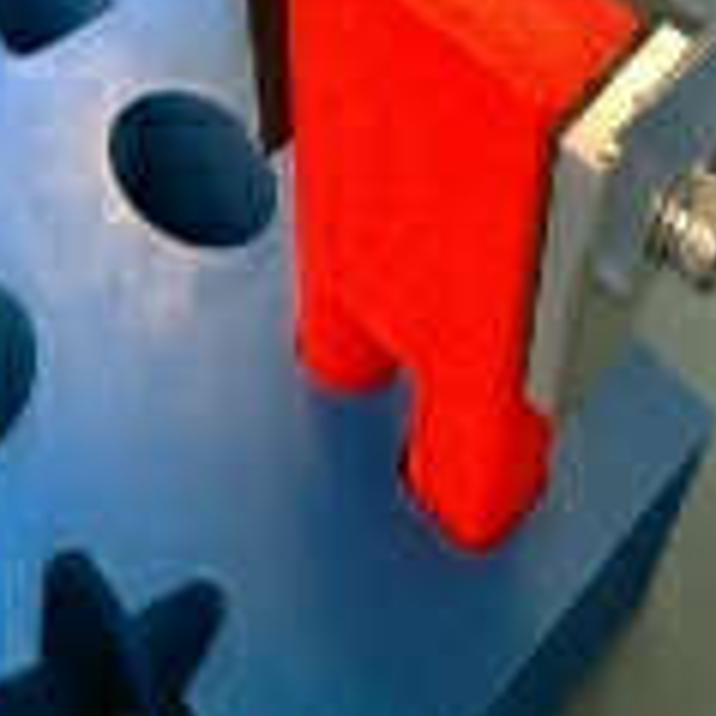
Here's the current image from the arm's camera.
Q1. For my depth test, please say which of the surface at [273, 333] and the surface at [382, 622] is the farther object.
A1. the surface at [273, 333]

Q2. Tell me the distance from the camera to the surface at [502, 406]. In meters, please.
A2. approx. 0.140m

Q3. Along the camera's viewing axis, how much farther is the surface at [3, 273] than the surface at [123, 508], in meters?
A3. approx. 0.025m

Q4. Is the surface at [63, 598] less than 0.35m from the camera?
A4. yes

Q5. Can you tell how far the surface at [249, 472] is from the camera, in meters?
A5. approx. 0.168m

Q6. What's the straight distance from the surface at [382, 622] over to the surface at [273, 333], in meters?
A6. approx. 0.050m

